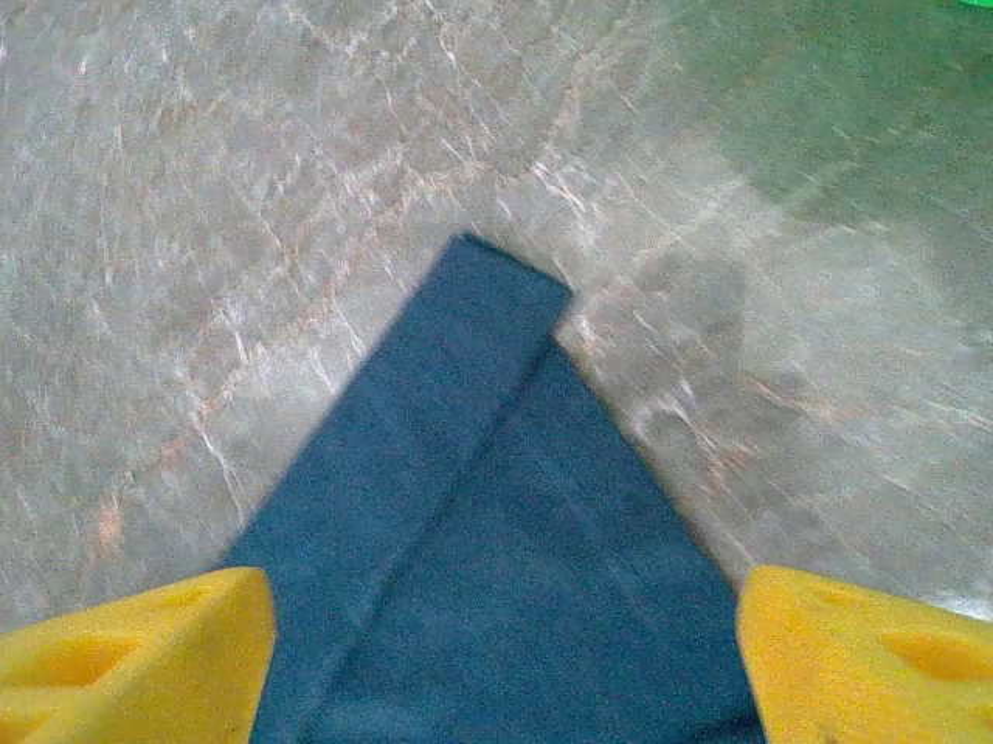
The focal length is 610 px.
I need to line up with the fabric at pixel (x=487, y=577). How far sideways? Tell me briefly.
For the fabric at pixel (x=487, y=577): 0.005 metres to the left.

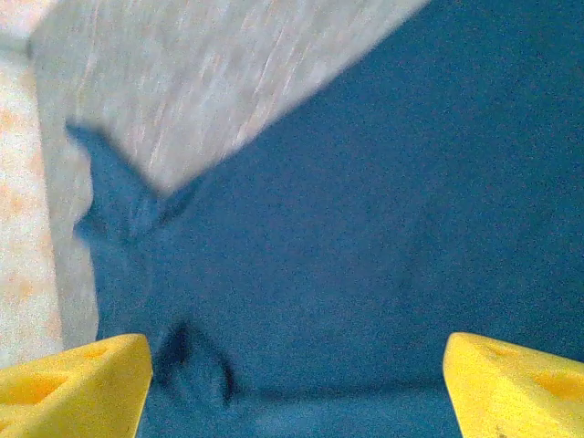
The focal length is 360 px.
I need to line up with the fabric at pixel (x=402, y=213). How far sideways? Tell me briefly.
For the fabric at pixel (x=402, y=213): 0.059 metres to the right.

